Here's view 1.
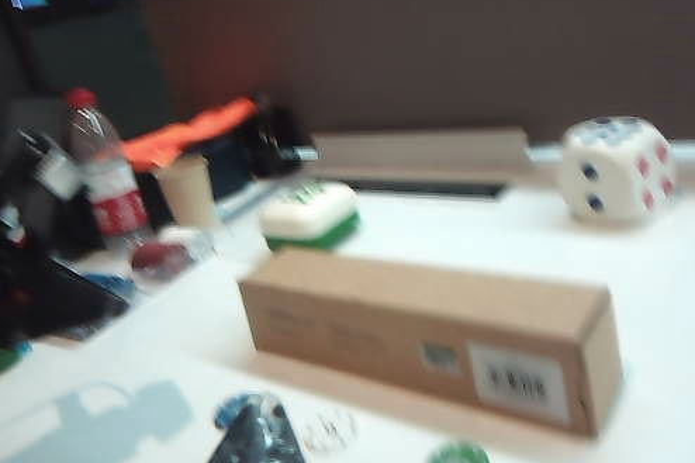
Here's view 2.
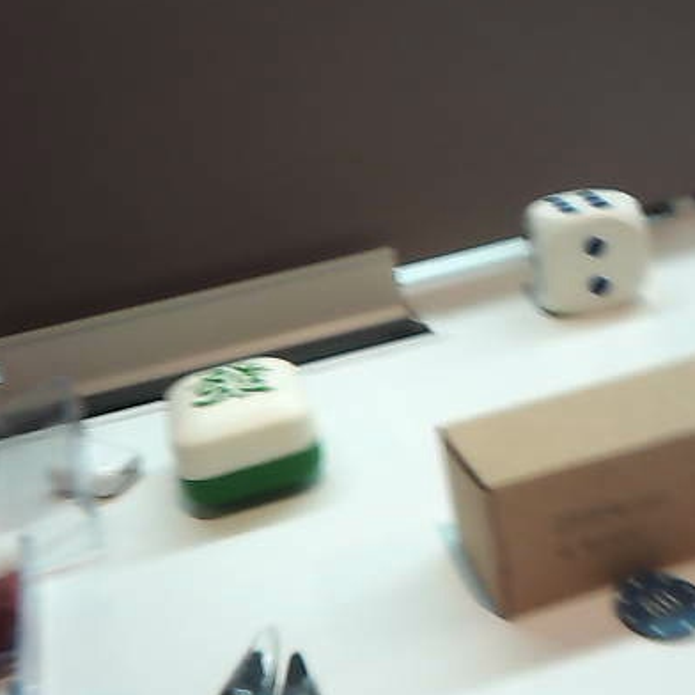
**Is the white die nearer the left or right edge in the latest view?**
right

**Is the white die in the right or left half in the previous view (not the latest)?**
right

